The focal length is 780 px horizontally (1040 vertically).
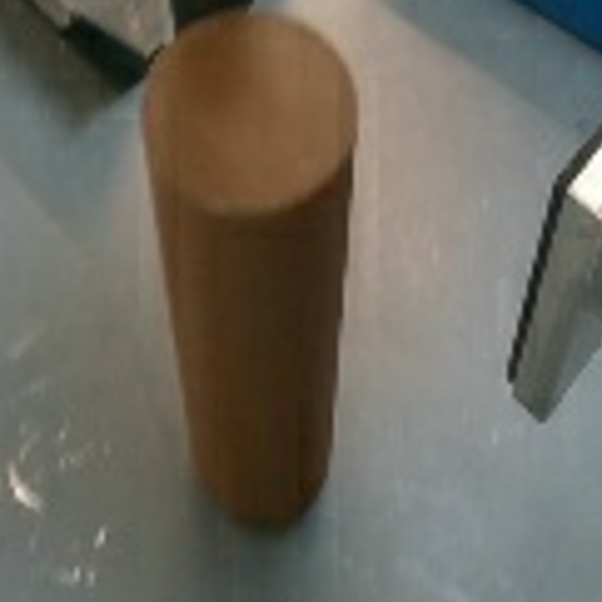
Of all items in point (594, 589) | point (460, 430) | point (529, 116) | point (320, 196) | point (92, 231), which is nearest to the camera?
point (320, 196)

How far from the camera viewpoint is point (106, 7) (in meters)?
0.30

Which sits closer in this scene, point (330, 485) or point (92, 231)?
point (330, 485)

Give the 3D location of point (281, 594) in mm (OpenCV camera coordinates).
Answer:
(-5, 59, 207)

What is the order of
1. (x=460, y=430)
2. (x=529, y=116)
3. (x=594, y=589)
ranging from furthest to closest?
(x=529, y=116)
(x=460, y=430)
(x=594, y=589)

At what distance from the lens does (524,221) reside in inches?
10.47

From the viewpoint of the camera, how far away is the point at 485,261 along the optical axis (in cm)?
25.8

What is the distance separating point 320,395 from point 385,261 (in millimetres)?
83

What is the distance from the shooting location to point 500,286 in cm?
25.3

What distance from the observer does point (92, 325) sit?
0.24 meters

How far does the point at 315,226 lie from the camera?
14.3cm

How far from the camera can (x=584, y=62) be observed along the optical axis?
302 millimetres

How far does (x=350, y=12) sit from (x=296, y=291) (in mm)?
185

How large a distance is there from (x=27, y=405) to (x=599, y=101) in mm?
219

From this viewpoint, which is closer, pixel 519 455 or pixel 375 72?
pixel 519 455

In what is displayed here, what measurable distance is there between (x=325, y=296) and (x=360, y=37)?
6.62 inches

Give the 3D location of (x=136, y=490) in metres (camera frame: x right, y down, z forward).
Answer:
(-0.046, 0.040, 0.220)

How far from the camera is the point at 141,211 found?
10.46 inches

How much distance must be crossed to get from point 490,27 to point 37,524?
21.9 cm

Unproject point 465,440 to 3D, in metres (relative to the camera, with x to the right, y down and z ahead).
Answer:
(0.049, 0.031, 0.228)

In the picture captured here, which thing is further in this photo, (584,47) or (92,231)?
(584,47)

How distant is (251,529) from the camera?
0.21 meters

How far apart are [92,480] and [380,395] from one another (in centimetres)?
8.6
